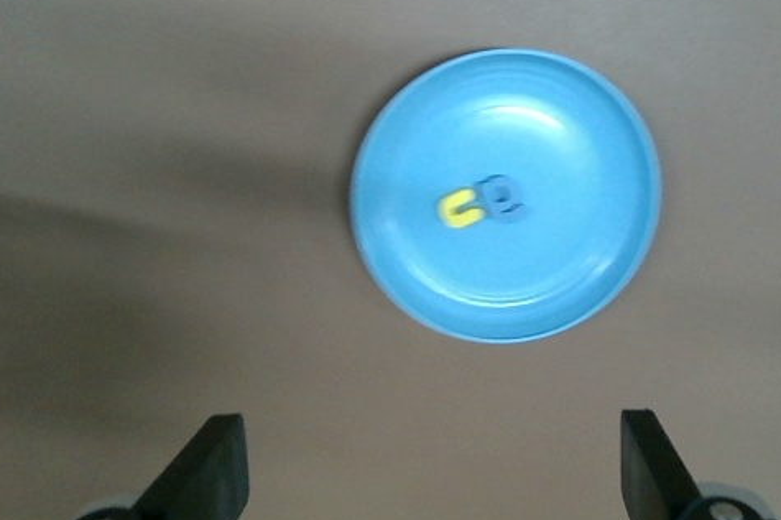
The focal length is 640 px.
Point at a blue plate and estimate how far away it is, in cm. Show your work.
Position in the image: (503, 198)
Opposite edges: (351, 195), (660, 195)
Apparent span = 660 - 351 = 309 px
Real span ≈ 19.9 cm
Distance from the camera = focal length · real span / apparent span = 640 · 19.9 / 309 = 41.2 cm
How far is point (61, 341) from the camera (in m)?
0.435
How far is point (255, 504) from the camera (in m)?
0.483
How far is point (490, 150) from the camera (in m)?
0.419
